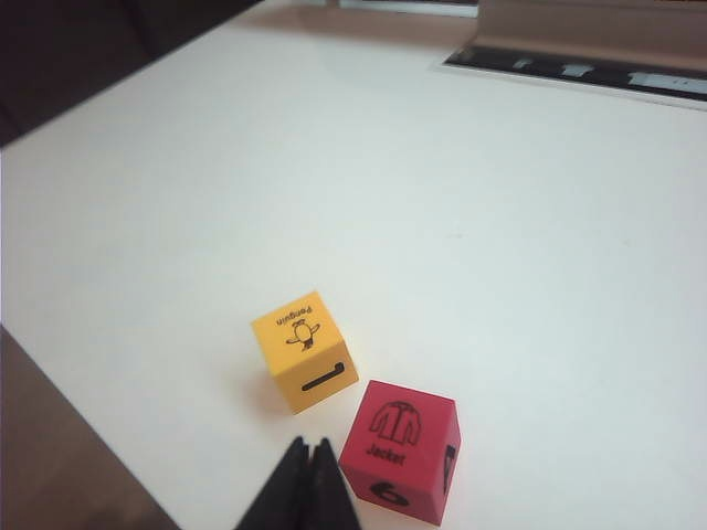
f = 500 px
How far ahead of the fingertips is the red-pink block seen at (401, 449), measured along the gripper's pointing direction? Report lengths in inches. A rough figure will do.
4 inches.
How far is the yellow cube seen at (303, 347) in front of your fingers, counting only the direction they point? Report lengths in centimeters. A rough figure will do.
18 centimeters.
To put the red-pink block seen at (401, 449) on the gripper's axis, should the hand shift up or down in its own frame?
Down.
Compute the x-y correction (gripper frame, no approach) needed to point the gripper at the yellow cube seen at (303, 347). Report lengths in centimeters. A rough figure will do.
3 centimeters left / 13 centimeters down.
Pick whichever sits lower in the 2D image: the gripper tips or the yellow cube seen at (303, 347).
The gripper tips.
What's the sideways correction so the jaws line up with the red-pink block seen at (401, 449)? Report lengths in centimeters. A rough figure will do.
3 centimeters right.
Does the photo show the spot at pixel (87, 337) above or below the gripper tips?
Above.
